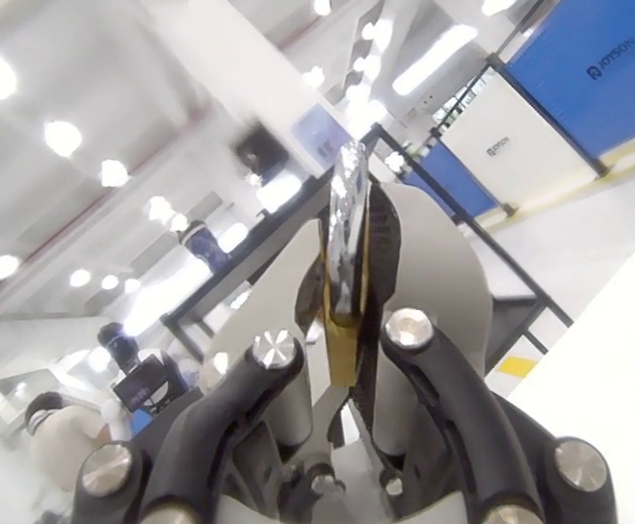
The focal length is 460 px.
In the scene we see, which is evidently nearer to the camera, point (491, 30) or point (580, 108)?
point (580, 108)

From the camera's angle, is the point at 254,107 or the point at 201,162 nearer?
the point at 254,107

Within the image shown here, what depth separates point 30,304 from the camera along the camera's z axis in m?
6.17

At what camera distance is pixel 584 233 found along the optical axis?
2460 mm

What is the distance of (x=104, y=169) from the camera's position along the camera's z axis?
17.191ft

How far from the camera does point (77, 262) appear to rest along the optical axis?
6202 mm

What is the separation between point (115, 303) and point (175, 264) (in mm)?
1052

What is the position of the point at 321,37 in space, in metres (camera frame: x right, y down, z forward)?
(0.031, -2.881, 5.728)

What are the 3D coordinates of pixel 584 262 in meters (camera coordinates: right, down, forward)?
(1.344, 0.004, 2.232)

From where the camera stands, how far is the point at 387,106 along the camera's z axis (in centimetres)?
659.5

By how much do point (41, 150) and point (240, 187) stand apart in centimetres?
237.9

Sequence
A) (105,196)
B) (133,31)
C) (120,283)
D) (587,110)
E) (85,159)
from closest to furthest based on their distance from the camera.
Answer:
1. (587,110)
2. (133,31)
3. (85,159)
4. (105,196)
5. (120,283)

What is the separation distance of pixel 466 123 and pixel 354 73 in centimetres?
365.6

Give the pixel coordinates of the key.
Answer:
(348,220)

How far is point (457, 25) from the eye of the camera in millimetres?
5972

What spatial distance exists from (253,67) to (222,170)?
265.6 centimetres

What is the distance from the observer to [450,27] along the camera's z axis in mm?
6241

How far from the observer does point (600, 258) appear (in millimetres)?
2109
